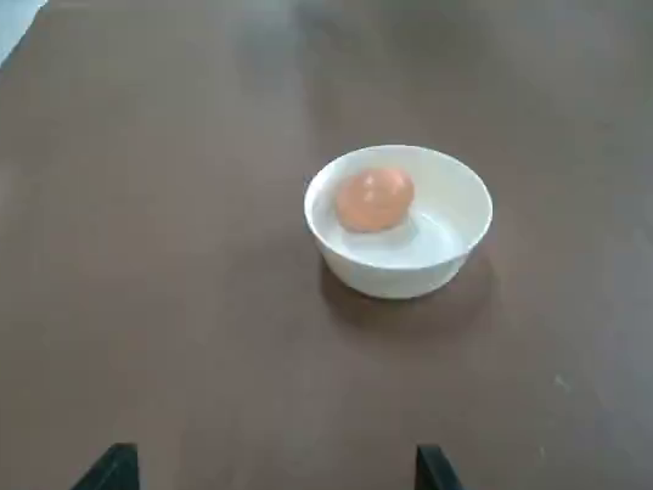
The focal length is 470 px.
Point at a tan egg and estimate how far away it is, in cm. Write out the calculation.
Location: (373, 200)
Opposite edges: (336, 200), (412, 200)
Span in pixels = 412 − 336 = 76 px
True span ≈ 5.5 cm
Distance from the camera = focal length × true span ÷ span in pixels = 470 × 5.5 ÷ 76 = 34.0 cm
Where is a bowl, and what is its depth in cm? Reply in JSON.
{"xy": [433, 234], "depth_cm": 34.3}
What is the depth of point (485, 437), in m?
0.259
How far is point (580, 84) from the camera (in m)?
0.451
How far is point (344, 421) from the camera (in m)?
0.271
